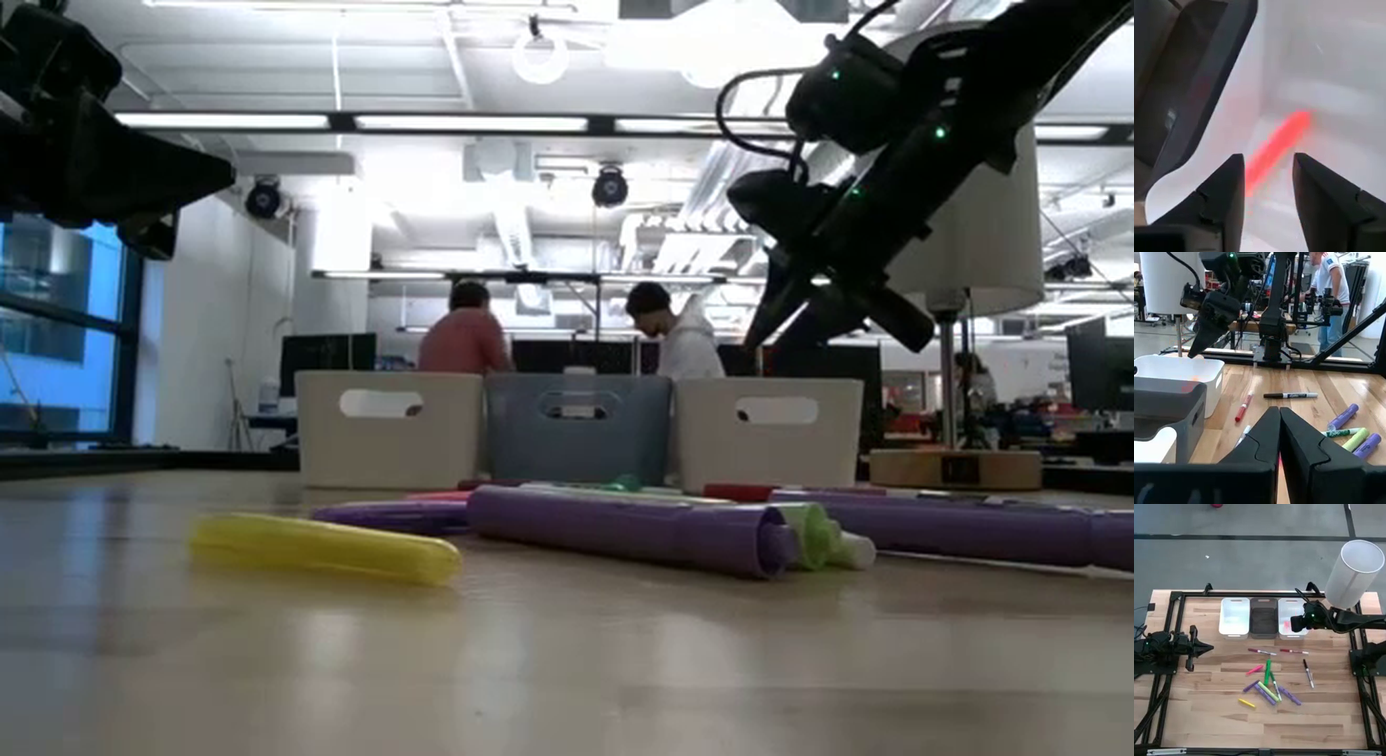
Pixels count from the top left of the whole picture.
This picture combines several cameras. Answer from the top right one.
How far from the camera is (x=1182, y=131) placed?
0.171 metres

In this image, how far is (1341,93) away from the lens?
212 mm

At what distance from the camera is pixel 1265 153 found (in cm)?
21.7

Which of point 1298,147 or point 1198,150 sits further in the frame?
point 1298,147

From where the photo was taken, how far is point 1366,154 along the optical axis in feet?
0.647

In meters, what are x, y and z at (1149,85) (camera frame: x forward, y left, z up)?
(0.291, 0.115, 0.042)

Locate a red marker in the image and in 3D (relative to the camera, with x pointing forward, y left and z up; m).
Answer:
(1276, 144), at (0.217, -0.012, -0.013)

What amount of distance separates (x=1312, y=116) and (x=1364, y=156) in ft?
0.148

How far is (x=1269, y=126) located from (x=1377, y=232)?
175 mm

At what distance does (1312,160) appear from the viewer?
0.100 m

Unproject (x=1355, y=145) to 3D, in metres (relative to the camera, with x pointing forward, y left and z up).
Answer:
(0.201, -0.065, -0.013)

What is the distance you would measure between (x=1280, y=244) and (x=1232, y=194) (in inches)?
5.85

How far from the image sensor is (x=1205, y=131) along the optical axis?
6.92 inches

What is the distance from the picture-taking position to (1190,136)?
16.9cm

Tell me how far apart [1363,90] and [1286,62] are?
64 millimetres

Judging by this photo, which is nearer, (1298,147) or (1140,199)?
(1140,199)

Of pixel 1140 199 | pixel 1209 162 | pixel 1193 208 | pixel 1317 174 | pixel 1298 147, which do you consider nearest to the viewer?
pixel 1193 208

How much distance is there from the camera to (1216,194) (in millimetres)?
73
